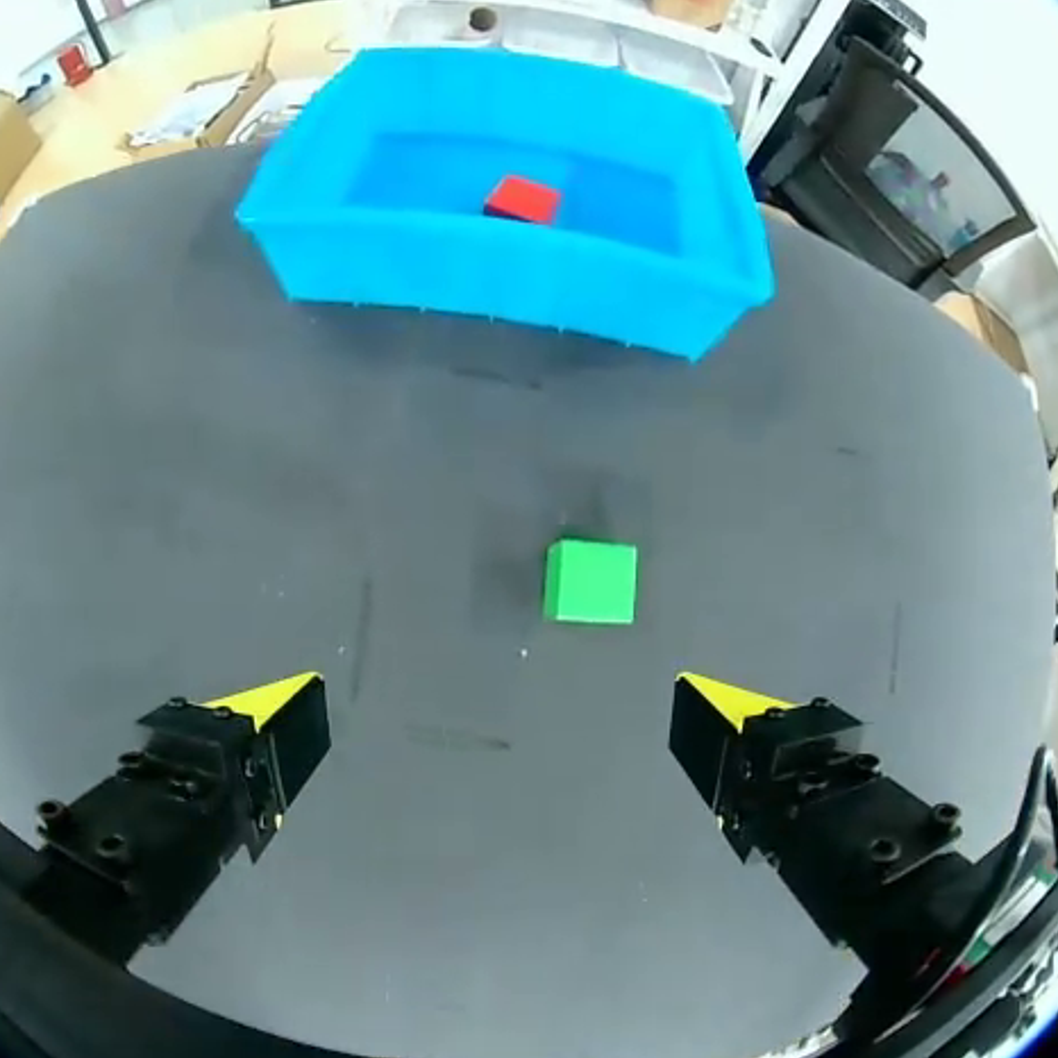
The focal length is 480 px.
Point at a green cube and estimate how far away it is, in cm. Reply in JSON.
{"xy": [593, 584], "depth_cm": 16.9}
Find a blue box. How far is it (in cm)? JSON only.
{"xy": [502, 278], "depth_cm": 18.3}
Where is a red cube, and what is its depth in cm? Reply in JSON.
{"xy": [521, 200], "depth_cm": 19.5}
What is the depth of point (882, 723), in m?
0.200
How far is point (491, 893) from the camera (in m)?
0.166
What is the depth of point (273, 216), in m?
0.141
